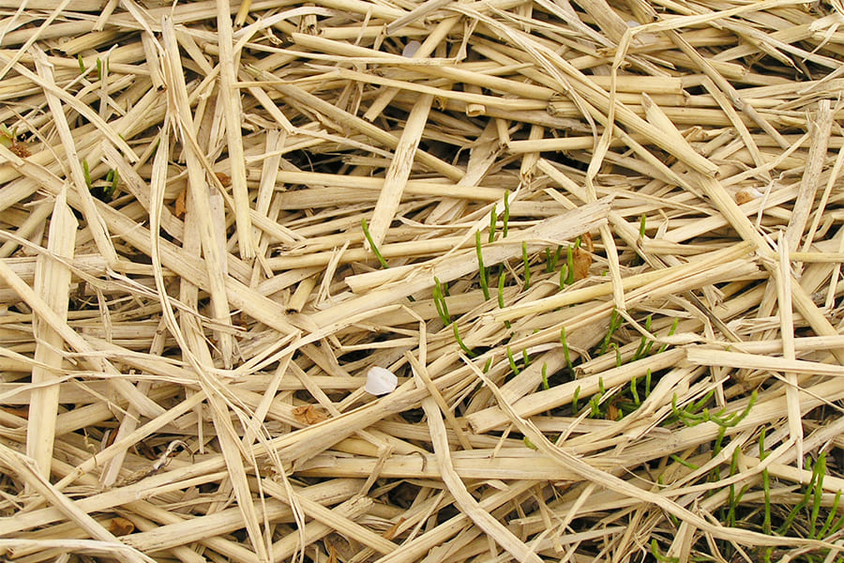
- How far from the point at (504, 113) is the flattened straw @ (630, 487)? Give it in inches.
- Somewhere around 5.8 in.
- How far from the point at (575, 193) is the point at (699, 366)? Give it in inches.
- Somewhere around 3.0 in.
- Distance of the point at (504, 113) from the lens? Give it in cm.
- Around 43.6 cm.
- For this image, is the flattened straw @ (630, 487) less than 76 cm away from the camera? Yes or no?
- yes
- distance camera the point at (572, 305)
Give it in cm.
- About 40.3 cm.
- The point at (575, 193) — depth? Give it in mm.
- Around 419 mm.
